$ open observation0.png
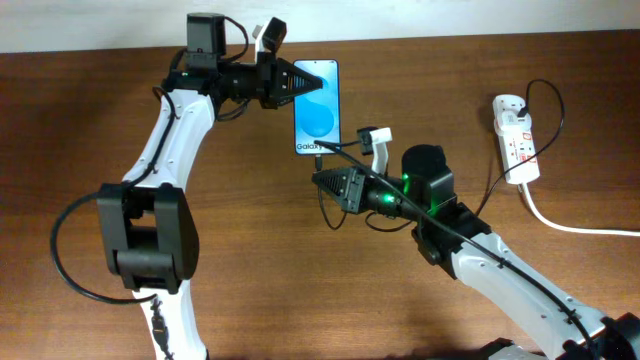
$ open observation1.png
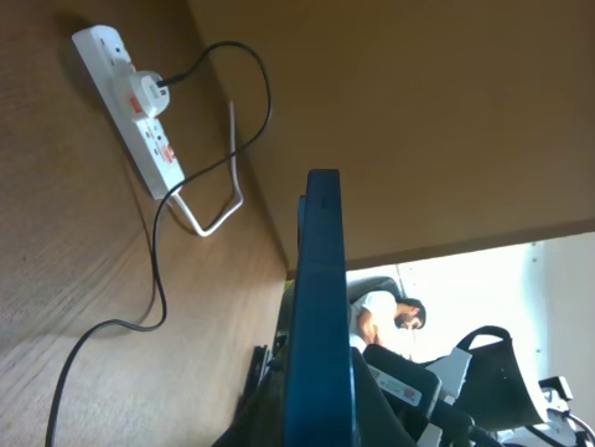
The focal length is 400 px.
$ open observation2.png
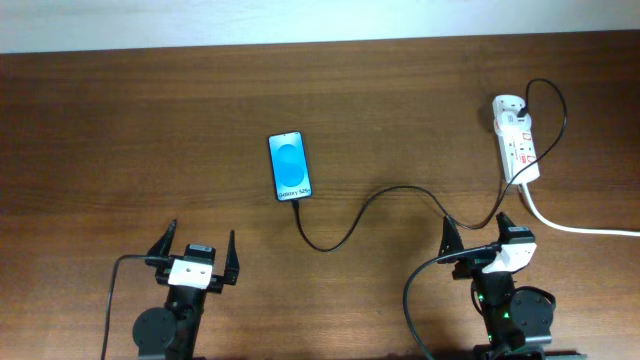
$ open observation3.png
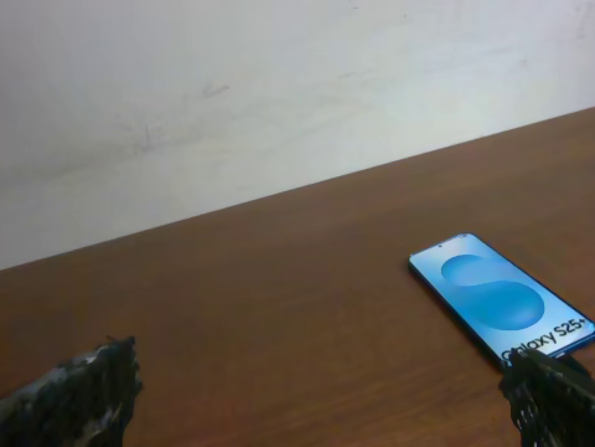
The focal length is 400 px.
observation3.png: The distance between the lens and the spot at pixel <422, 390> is 273 millimeters.
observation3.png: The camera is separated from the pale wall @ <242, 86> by 558 millimeters.
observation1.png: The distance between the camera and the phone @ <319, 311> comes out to 82 millimeters.
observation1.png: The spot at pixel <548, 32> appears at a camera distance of 717 millimeters.
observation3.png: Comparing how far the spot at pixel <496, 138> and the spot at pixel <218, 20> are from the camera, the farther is the spot at pixel <496, 138>.
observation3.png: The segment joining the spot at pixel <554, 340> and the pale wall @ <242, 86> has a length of 472 millimeters.
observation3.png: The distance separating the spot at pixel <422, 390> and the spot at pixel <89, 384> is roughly 245 millimeters.
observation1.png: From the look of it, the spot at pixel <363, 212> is 957 millimeters from the camera.
